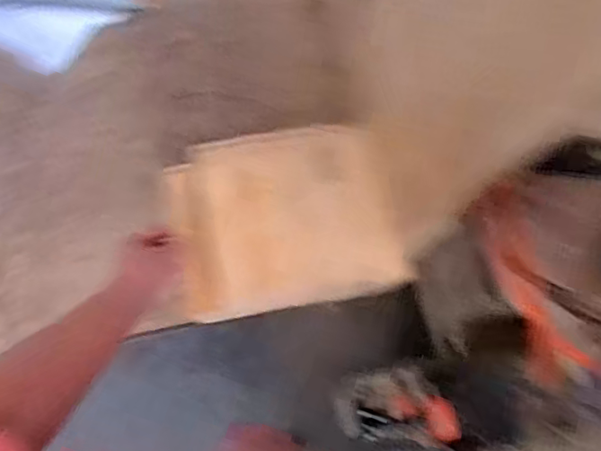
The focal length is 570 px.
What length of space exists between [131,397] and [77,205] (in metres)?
0.568

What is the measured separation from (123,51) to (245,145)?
11.20 inches

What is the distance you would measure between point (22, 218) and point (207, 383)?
2.053 ft

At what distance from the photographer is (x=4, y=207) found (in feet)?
2.580

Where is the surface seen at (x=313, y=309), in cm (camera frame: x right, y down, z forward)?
(2.9, 19.4, 131.5)

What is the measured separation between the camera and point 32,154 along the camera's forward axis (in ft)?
2.677

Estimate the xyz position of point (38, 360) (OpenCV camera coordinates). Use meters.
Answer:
(-0.209, 0.108, 0.445)

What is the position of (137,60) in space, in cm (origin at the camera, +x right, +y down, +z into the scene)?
(-23.0, -23.3, 79.6)

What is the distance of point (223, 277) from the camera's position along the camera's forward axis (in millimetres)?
643

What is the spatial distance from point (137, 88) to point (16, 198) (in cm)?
23.2

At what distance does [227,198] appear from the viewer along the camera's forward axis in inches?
25.15

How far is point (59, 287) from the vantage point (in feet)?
2.442

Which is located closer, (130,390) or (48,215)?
(48,215)

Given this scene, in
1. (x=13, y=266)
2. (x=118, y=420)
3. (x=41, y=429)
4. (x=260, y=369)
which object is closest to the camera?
(x=41, y=429)

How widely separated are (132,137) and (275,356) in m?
0.685

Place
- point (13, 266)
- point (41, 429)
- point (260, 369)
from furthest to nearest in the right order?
point (260, 369)
point (13, 266)
point (41, 429)

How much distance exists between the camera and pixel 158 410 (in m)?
1.214

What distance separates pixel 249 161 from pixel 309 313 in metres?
0.725

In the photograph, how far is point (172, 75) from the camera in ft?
2.649

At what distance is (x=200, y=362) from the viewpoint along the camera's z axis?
1252 mm

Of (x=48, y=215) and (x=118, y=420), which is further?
(x=118, y=420)

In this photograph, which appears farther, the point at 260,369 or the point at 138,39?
the point at 260,369

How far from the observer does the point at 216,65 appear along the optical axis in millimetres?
845
